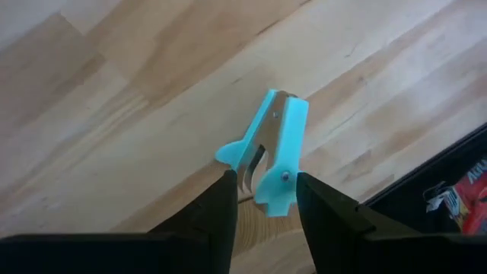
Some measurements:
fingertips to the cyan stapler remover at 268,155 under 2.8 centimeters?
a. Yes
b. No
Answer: a
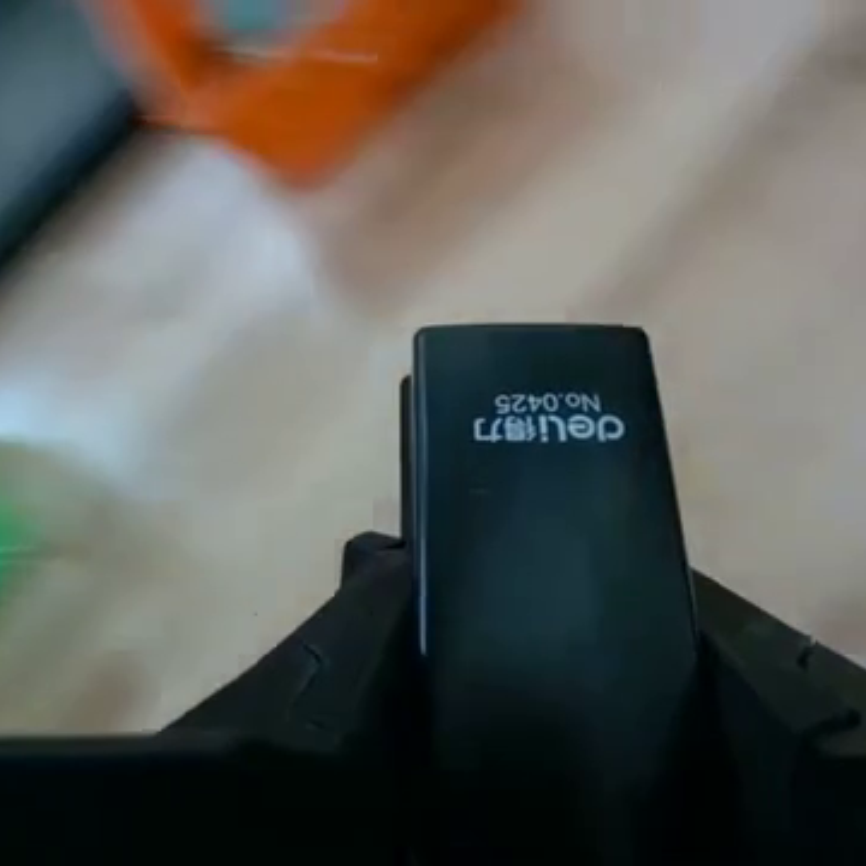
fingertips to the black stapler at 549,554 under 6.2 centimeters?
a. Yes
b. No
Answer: a
